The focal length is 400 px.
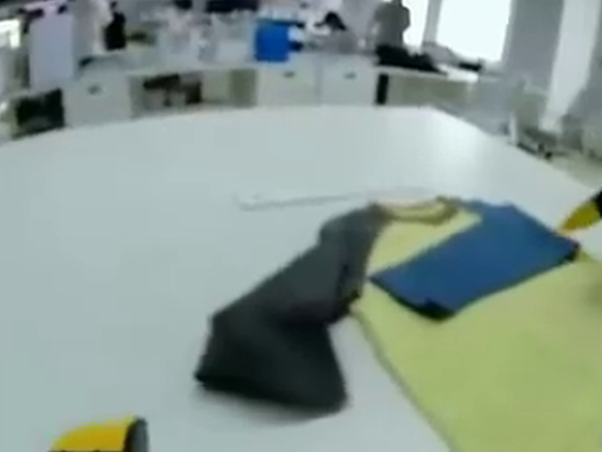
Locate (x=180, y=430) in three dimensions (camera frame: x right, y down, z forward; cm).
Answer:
(-8.6, 13.3, 23.4)

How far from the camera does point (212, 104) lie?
14.578ft

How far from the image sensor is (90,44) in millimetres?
3602

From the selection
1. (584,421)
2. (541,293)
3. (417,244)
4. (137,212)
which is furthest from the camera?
(137,212)

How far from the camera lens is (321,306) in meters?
0.343

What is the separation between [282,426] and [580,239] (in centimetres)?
50.7

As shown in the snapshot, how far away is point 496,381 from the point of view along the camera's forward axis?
26.8 centimetres

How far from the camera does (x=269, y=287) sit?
1.224 ft

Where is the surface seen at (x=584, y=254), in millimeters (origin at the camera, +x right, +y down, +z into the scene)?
(373, 33, 431)

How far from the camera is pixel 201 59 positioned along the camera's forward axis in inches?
90.61

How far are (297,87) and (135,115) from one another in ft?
3.393

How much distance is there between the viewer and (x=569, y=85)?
354.7 cm

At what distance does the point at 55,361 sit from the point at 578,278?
0.564 metres

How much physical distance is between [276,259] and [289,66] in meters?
2.157

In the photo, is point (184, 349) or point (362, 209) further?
point (362, 209)

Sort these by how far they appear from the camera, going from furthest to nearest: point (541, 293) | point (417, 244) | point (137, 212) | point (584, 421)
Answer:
1. point (137, 212)
2. point (417, 244)
3. point (541, 293)
4. point (584, 421)

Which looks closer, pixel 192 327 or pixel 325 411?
pixel 325 411

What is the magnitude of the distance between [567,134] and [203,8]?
571.3 centimetres

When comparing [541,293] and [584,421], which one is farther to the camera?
[541,293]

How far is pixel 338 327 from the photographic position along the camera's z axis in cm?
33.1

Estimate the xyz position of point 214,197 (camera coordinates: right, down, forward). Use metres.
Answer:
(-0.123, -0.040, 0.555)

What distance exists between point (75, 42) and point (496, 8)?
5140mm

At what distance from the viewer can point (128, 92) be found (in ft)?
6.845
